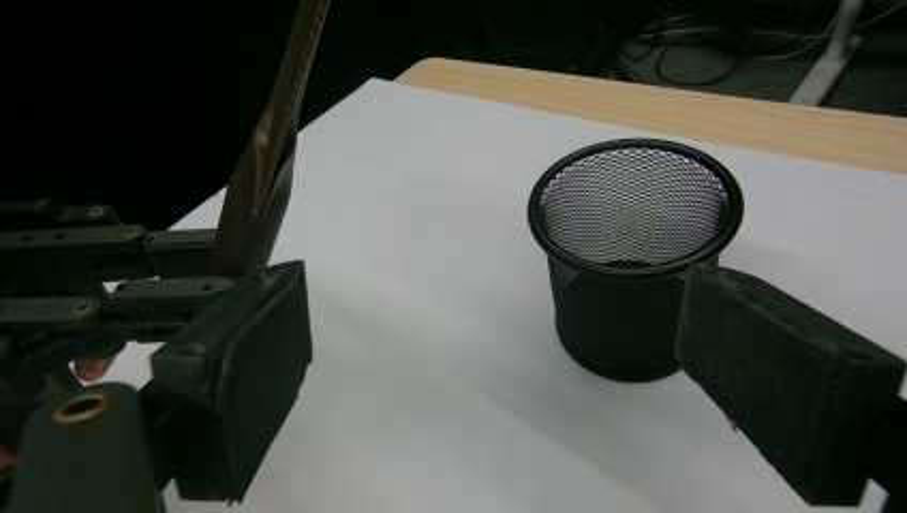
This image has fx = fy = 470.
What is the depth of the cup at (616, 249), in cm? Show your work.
Actual size ≈ 12.3 cm
Opposite edges: (571, 355), (664, 142)
Size in pixels = √((664 - 571)² + (355 - 142)²) = 232 px
Distance = focal length × actual size / size in pixels = 470 × 12.3 / 232 = 24.9 cm
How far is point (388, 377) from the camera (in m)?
0.29
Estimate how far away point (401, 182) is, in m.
0.43
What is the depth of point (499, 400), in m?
0.27
